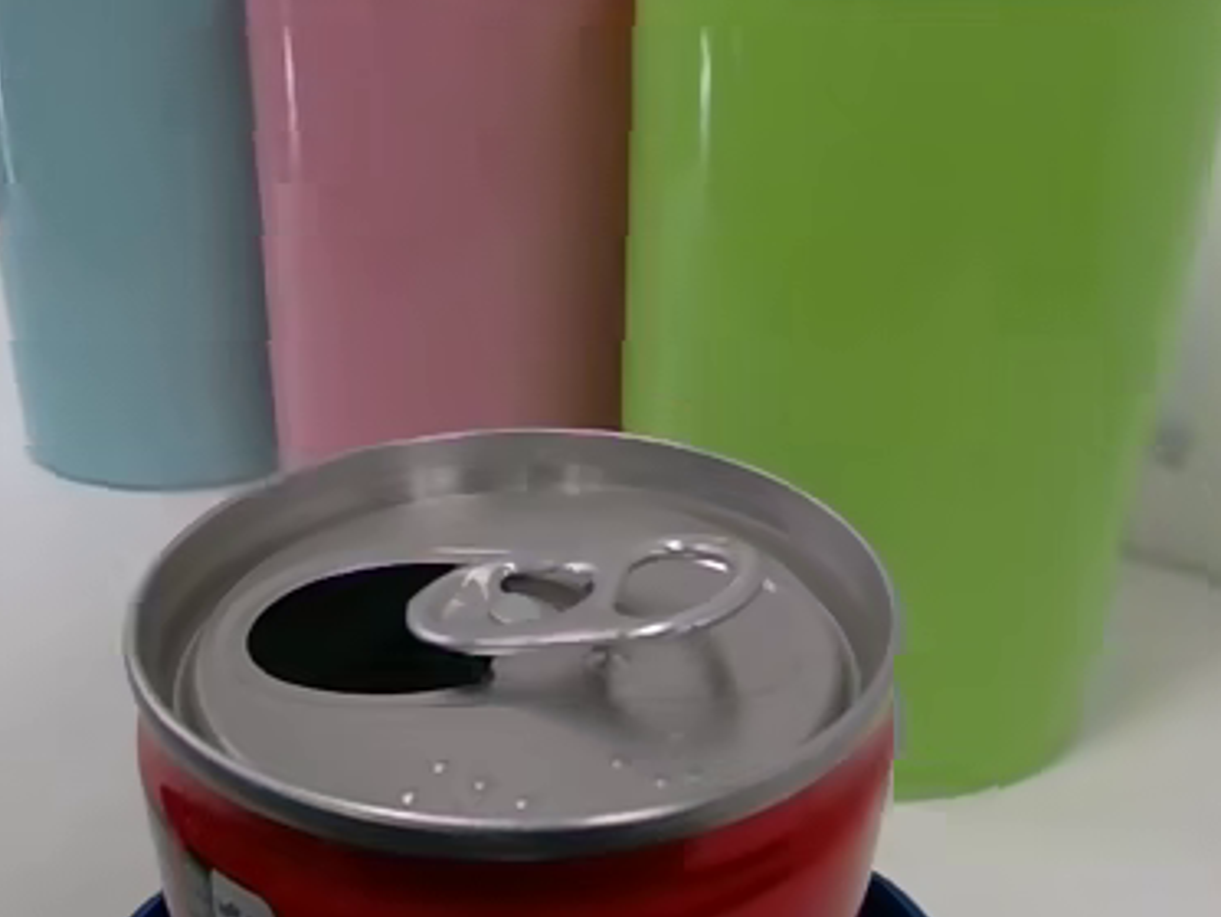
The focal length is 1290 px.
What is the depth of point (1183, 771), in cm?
37.0
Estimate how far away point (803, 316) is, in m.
0.320
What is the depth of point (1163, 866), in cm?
33.1
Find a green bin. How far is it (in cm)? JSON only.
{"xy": [954, 260], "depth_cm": 30.4}
